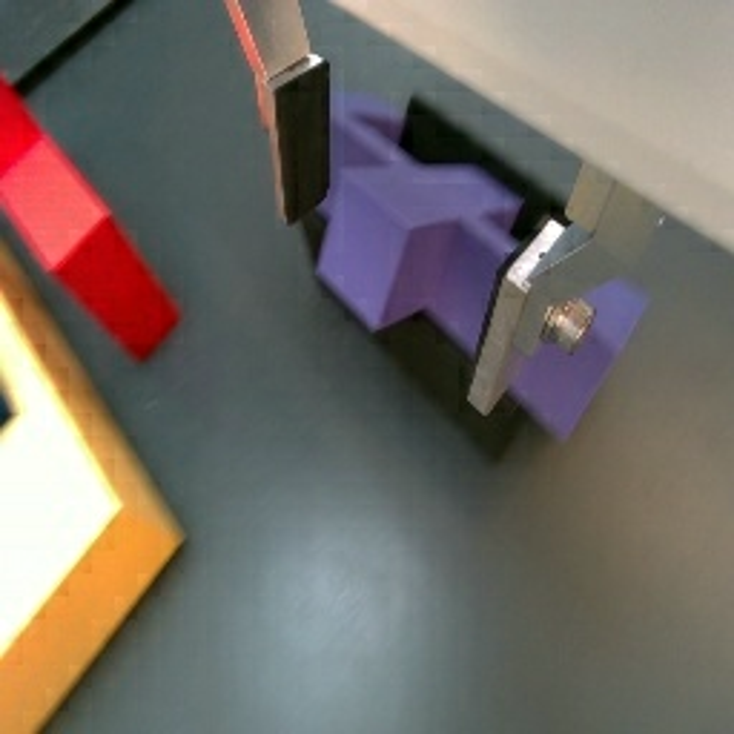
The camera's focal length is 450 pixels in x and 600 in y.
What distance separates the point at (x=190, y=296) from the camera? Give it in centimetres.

Close to 26.0 cm.

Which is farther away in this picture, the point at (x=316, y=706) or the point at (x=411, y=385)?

The point at (x=411, y=385) is further away.

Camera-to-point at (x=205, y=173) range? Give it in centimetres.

The depth is 29.1 cm.

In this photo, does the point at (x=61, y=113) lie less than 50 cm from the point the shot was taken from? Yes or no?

Yes

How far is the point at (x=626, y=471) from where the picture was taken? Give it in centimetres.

I'd estimate 19.6 cm.

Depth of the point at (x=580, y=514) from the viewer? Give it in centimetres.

The camera is 19.3 cm from the point at (x=580, y=514).

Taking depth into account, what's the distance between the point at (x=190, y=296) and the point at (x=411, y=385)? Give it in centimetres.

Straight line: 13.4 cm.

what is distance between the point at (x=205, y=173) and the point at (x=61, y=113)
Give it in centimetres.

Looks like 13.8 cm.

